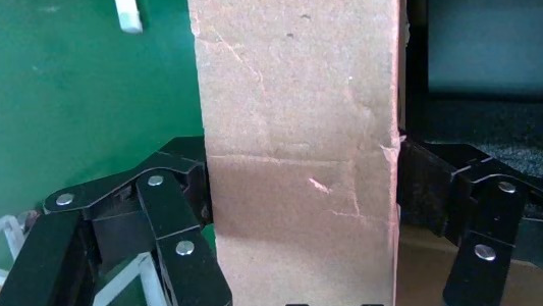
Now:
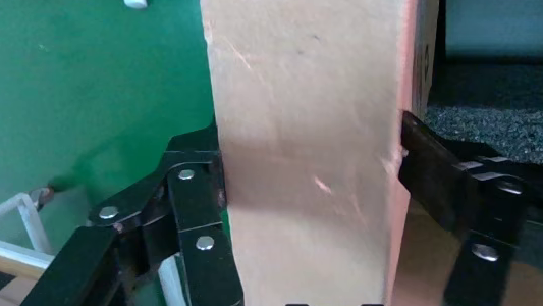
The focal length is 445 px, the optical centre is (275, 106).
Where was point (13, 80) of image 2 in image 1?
[5, 100]
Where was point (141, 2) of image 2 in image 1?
[136, 27]
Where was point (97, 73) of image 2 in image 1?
[89, 96]
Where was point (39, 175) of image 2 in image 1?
[26, 198]
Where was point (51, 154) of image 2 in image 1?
[40, 175]
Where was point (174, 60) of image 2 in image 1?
[167, 84]
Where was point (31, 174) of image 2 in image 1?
[18, 197]
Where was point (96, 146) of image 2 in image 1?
[86, 168]
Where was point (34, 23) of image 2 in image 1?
[28, 45]
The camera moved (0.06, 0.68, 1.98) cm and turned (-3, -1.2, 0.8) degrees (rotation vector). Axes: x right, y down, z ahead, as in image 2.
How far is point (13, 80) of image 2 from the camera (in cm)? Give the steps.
Same point in image 1: (5, 100)
Lens distortion: small
Corrected for the turn = (5, 100) rotated by (3, 1.2, -0.8) degrees = (17, 81)
Disparity in x = 17 − 13 = 4 px, too small to triangulate
Estimated depth ≈ 174.4 cm
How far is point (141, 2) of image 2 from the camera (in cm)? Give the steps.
Same point in image 1: (136, 27)
Lens distortion: small
Corrected for the turn = (136, 27) rotated by (3, 1.2, -0.8) degrees = (143, 5)
Disparity in y = 5 − 2 = 3 px, too small to triangulate
Estimated depth ≈ 129.8 cm
